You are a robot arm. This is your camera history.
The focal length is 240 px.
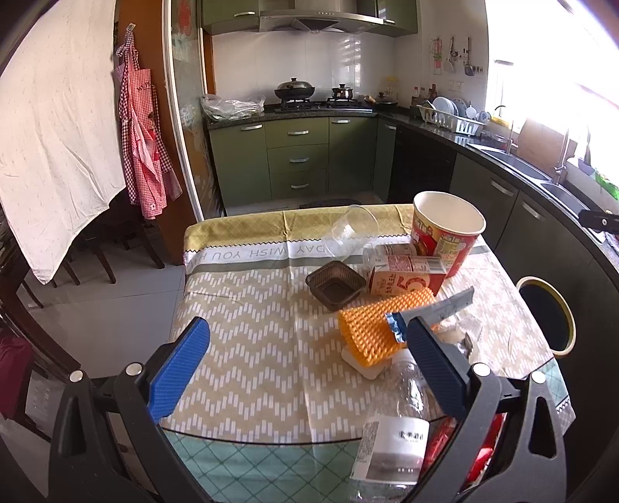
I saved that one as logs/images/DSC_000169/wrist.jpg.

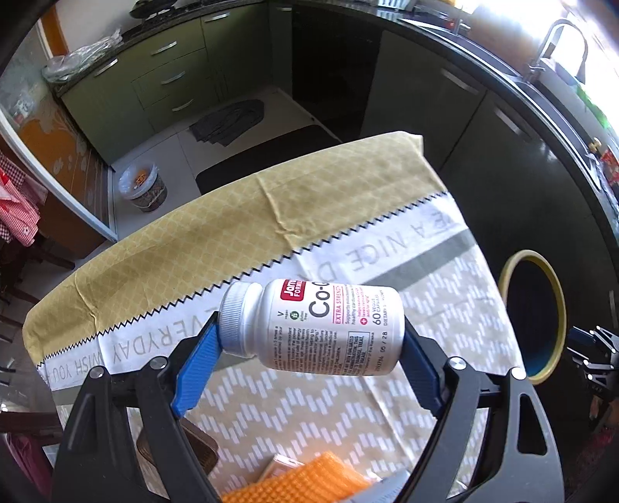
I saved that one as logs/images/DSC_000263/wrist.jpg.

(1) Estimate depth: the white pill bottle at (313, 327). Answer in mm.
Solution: 95
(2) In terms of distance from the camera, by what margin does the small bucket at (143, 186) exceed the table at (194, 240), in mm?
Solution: 704
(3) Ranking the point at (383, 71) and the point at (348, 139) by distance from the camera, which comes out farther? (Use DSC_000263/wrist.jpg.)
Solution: point at (348, 139)
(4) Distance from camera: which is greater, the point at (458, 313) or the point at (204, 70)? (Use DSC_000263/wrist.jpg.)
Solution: point at (204, 70)
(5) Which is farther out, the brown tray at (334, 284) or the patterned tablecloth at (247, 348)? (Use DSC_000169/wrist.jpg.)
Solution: brown tray
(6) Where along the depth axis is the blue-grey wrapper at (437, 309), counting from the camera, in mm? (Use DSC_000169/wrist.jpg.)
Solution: 245
